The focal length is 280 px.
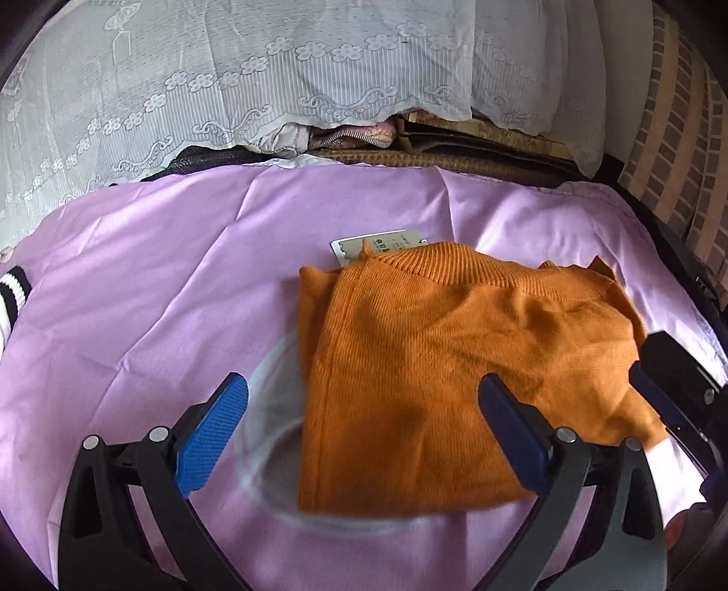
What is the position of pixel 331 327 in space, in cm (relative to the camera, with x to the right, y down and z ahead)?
(-1.8, 1.7, 16.5)

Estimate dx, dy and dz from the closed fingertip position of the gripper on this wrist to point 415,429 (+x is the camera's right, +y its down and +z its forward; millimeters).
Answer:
(25, 27, -11)

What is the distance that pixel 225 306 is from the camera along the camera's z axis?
0.662 ft

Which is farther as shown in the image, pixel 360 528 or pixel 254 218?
pixel 254 218

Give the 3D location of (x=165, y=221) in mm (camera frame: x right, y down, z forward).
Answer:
(-260, -101, 295)

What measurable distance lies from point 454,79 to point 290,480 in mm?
558

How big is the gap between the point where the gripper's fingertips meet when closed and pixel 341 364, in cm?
1.9

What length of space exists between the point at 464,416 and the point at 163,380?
0.18m

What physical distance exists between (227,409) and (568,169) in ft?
2.52

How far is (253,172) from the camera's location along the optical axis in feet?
1.18

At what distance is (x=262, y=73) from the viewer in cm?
36.1

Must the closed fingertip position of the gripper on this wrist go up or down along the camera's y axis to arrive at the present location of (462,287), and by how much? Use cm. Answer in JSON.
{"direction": "up", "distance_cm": 4.2}

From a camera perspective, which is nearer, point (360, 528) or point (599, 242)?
point (360, 528)

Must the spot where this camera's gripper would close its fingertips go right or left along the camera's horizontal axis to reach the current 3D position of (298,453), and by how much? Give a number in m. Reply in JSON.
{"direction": "left", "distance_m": 0.031}

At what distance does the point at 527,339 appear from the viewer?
15.5 centimetres

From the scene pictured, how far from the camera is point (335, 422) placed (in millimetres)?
121

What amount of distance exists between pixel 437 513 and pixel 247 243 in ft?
0.90

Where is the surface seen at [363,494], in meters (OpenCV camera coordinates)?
(0.001, 0.084, 0.099)

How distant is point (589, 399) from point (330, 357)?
16.8 centimetres

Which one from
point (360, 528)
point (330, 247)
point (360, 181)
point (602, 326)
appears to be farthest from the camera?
point (360, 181)

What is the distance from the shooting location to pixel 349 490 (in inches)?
3.91

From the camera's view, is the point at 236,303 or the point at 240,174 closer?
the point at 236,303

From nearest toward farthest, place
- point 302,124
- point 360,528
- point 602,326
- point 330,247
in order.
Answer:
point 360,528, point 602,326, point 330,247, point 302,124

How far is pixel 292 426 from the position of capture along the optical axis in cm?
13.4

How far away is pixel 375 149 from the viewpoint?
0.51 metres

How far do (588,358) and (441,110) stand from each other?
0.45m

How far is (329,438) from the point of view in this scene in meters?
0.12
